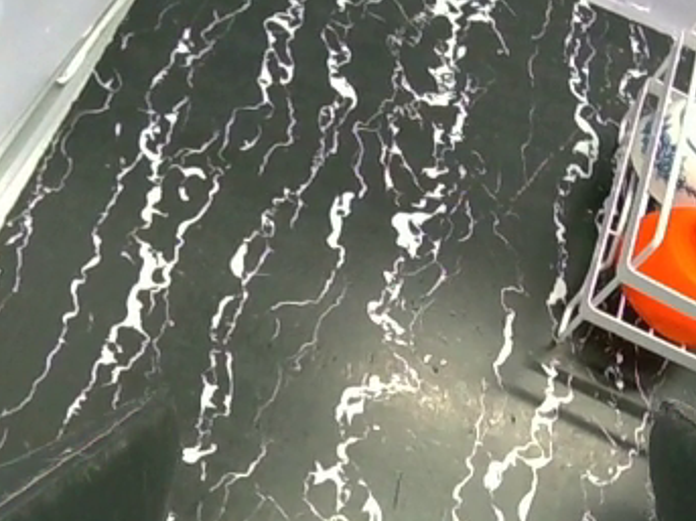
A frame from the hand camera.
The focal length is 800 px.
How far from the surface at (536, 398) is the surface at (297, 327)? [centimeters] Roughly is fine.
18 cm

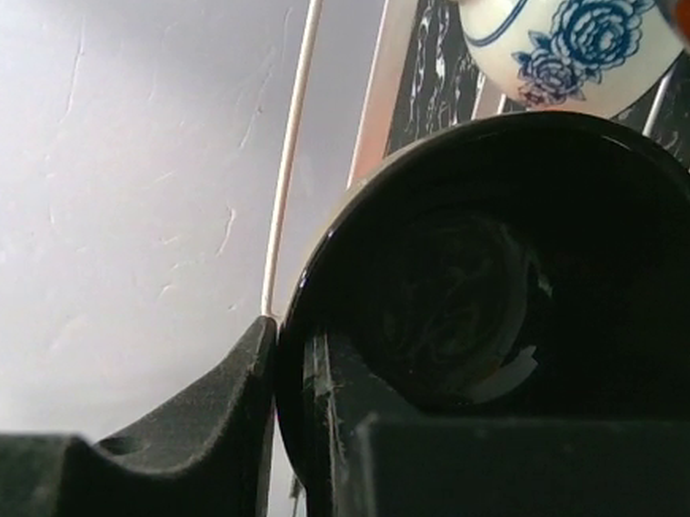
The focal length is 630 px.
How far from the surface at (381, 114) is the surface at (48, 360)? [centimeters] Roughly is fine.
62 cm

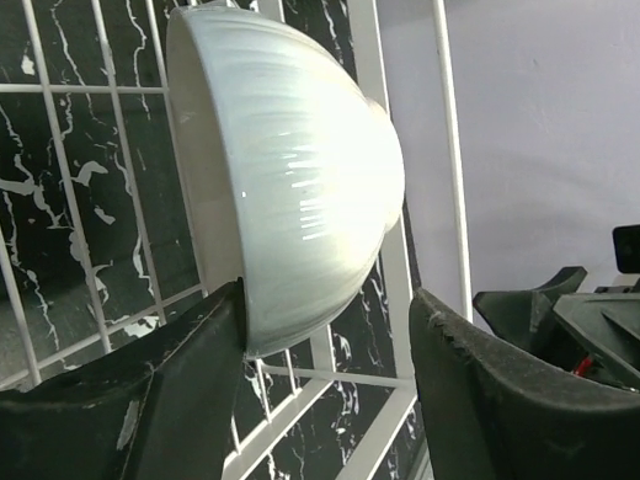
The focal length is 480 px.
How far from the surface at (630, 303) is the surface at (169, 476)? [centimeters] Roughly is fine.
32 cm

